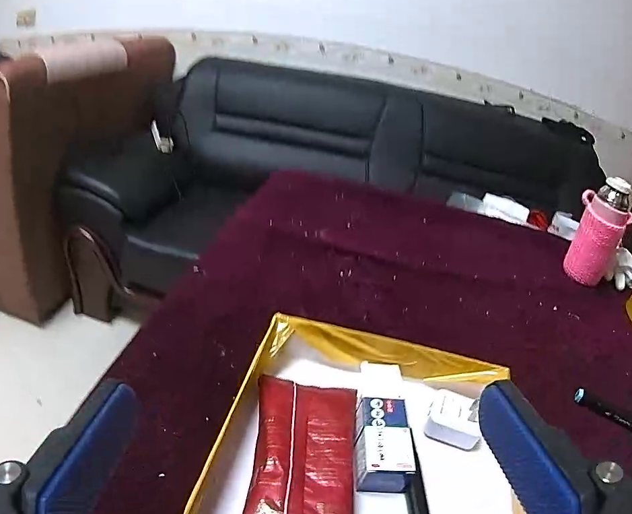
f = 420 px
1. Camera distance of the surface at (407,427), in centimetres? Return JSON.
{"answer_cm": 28.4}
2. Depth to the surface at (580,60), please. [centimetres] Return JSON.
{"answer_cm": 140.0}
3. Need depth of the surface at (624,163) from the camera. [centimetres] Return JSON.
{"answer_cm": 156.4}
